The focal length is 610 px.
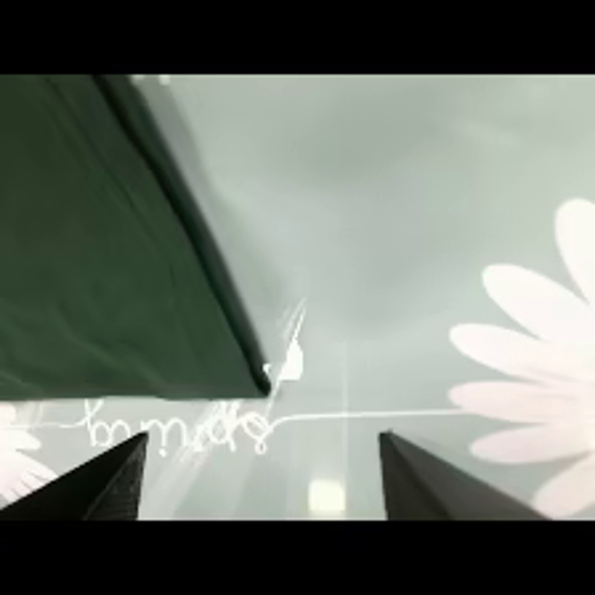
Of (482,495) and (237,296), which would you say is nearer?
(482,495)

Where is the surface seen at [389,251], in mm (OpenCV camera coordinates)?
(37, -22, 171)

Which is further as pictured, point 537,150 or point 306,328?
point 306,328

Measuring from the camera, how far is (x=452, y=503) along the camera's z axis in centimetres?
14.3

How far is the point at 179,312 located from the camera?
21.6 centimetres

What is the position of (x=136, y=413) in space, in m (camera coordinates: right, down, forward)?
(-0.053, 0.036, 0.264)

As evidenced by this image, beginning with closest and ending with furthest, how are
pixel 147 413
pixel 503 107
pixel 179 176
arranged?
pixel 503 107, pixel 179 176, pixel 147 413

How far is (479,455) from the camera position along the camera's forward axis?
8.09 inches

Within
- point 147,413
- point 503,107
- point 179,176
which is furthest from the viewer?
point 147,413

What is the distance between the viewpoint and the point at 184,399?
0.247 meters

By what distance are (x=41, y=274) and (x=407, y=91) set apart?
0.493ft

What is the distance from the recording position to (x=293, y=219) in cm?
17.6

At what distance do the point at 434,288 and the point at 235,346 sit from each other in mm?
74

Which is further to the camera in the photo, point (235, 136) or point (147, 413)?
point (147, 413)

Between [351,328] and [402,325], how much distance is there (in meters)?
0.016

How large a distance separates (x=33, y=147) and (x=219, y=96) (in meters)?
0.070

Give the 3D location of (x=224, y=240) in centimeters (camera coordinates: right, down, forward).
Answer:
(-1.1, -2.8, 19.0)

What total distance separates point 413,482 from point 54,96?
0.151 metres

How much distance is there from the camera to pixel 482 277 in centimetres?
16.6

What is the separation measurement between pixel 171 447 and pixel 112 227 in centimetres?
11.0

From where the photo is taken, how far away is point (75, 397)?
27.3cm

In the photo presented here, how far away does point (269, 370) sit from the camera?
8.57 inches

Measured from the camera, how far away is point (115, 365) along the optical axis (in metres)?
0.249
